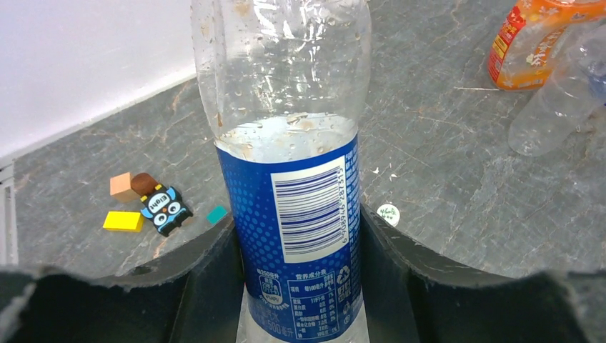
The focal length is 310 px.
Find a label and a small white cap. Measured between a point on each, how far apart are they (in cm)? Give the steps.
Label: pixel (293, 198), depth ~ 9.3 cm
Small white cap: pixel (388, 211), depth ~ 40.0 cm
Offset in the image plane ~ 11.6 cm
Depth offset = 40.0 - 9.3 = 30.7 cm
Distance = sqrt(offset in the image plane**2 + depth offset**2) = sqrt(11.6**2 + 30.7**2) = 32.8 cm
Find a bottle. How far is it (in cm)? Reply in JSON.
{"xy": [283, 50], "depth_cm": 8.7}
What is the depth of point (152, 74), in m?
0.57
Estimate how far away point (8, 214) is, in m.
0.47
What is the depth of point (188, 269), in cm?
7.2
